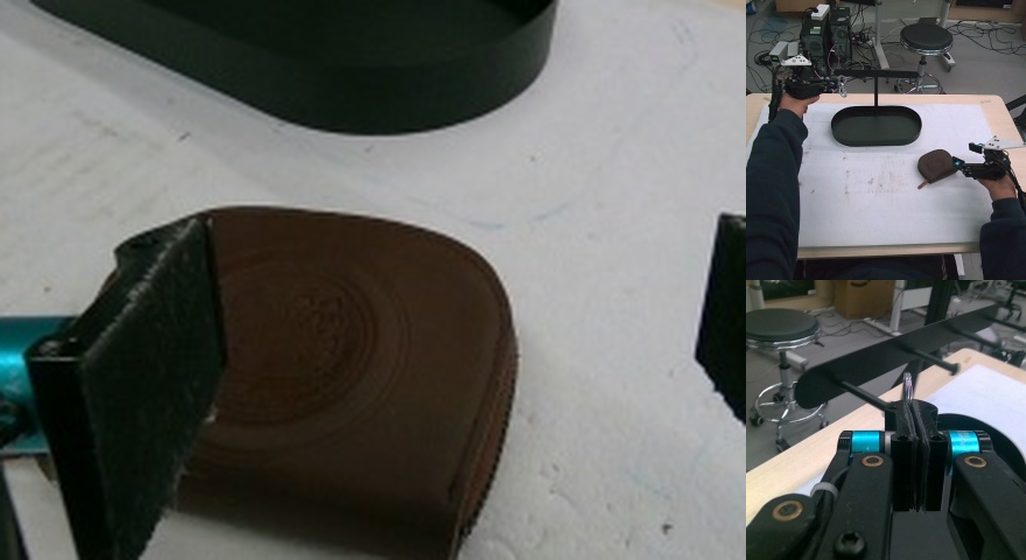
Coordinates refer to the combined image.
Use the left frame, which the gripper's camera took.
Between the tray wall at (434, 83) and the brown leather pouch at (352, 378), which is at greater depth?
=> the tray wall
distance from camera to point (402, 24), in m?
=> 0.319 metres
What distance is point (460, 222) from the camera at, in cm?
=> 23.0 centimetres
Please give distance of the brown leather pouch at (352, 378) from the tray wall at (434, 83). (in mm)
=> 133 millimetres
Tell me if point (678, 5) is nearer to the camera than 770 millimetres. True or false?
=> true
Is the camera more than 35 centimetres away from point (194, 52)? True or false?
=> false
